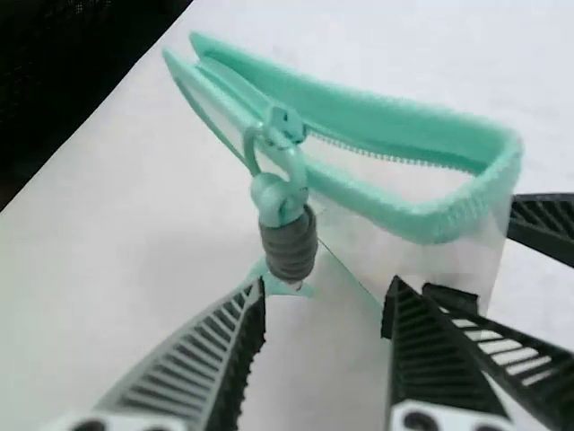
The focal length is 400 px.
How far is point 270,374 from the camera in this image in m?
0.304

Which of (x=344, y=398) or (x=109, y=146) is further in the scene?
(x=109, y=146)

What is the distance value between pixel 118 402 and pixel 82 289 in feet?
1.055

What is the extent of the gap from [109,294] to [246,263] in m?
0.127

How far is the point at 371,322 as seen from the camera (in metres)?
0.296

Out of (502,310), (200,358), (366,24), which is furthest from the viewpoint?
(366,24)

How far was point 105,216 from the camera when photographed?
0.379 m

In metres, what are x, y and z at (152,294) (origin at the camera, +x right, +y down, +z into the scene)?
(-0.115, 0.066, 0.346)

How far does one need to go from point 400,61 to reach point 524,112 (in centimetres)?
10.6

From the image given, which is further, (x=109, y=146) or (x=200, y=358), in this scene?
(x=109, y=146)

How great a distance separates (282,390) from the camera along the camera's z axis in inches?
11.76

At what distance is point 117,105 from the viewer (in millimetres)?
410

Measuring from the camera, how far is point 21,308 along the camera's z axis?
1.226 ft

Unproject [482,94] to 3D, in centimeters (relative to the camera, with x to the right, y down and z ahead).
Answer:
(15.4, -9.7, 32.3)

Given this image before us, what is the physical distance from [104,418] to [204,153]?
31.7 cm

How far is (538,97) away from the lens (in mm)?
311

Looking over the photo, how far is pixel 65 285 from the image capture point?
1.210 ft

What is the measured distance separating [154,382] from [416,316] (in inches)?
2.65

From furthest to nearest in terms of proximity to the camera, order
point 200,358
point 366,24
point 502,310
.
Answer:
point 366,24, point 502,310, point 200,358

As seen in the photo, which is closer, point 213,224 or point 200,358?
point 200,358

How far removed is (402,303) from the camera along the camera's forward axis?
0.113 metres

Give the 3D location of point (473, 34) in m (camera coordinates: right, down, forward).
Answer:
(0.155, -0.152, 0.339)

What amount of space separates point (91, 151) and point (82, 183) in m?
0.034
